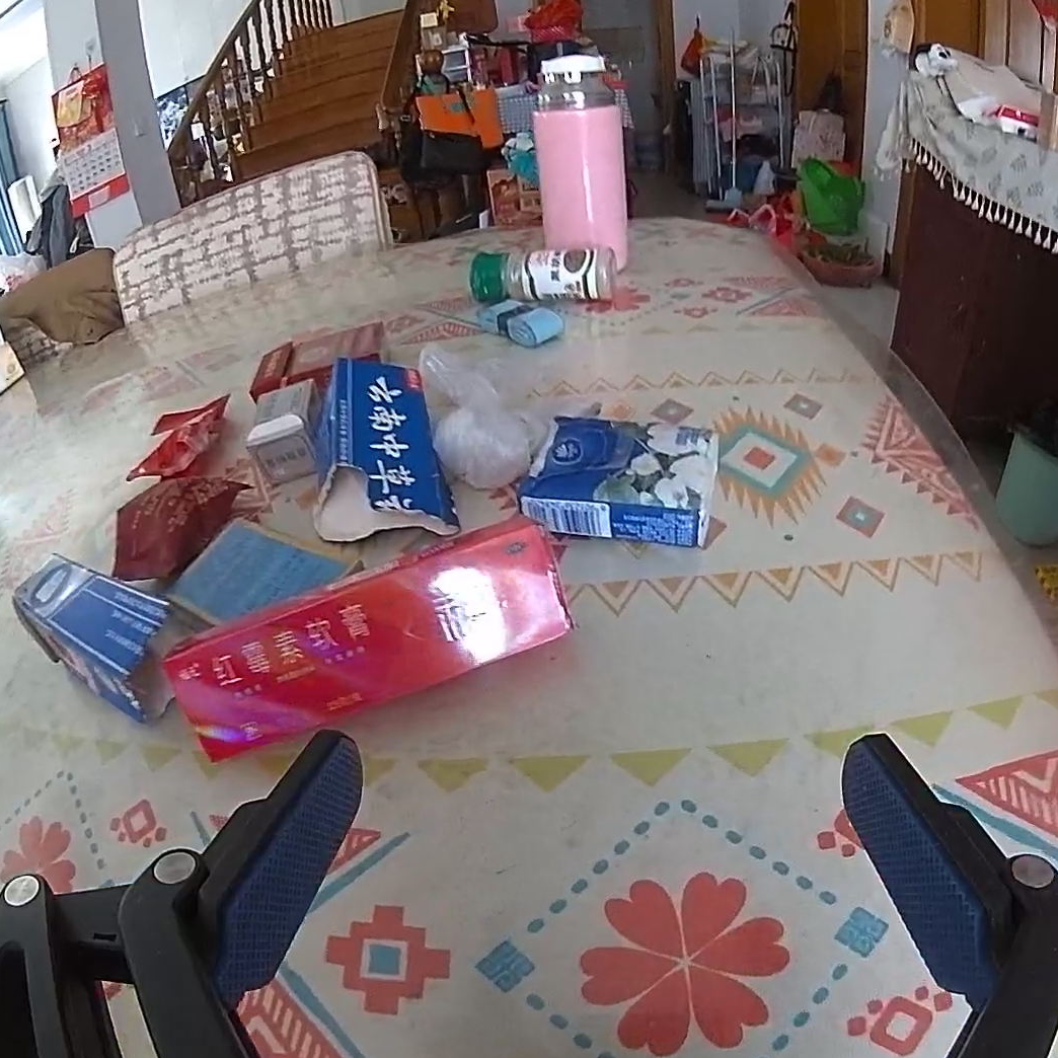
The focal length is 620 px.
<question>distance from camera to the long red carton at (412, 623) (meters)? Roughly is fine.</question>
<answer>Approx. 0.19 meters</answer>
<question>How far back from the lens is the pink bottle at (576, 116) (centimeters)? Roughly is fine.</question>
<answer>Approx. 37 centimeters</answer>
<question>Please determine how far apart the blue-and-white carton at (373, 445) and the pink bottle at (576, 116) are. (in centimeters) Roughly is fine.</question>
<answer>Approx. 30 centimeters</answer>
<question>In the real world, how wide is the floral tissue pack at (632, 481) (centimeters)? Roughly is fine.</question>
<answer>Approx. 7 centimeters</answer>
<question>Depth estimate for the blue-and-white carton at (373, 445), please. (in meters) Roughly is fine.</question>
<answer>Approx. 0.26 meters</answer>
